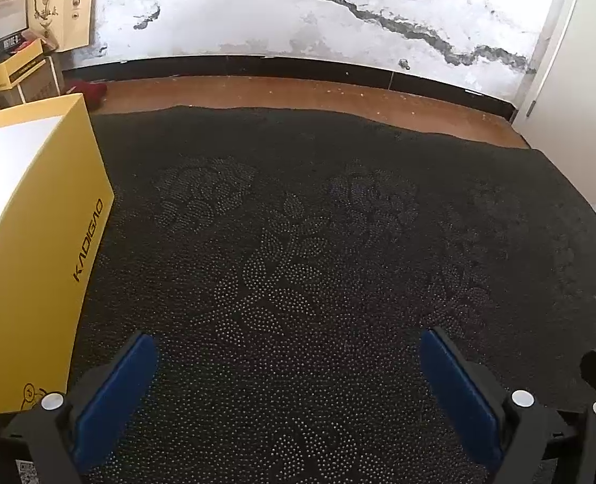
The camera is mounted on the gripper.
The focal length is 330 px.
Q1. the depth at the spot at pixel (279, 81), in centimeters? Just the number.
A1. 139.0

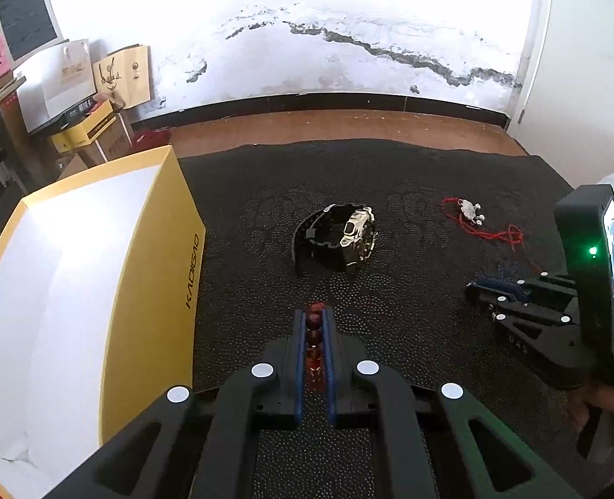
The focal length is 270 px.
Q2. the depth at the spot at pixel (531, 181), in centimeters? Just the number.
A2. 33.6

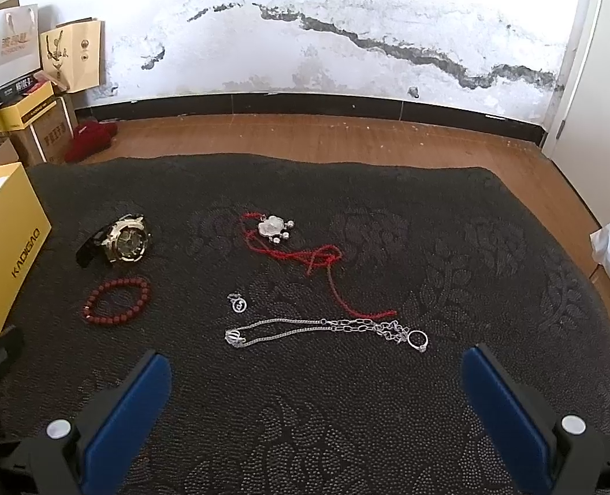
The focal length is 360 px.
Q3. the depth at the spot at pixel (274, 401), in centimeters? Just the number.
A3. 25.8

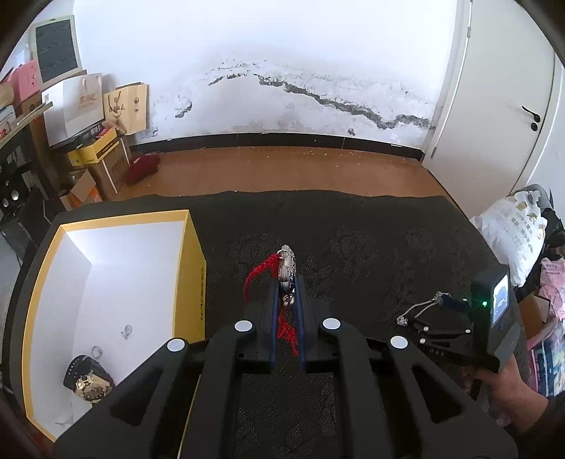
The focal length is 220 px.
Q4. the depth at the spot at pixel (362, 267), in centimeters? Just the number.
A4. 33.2

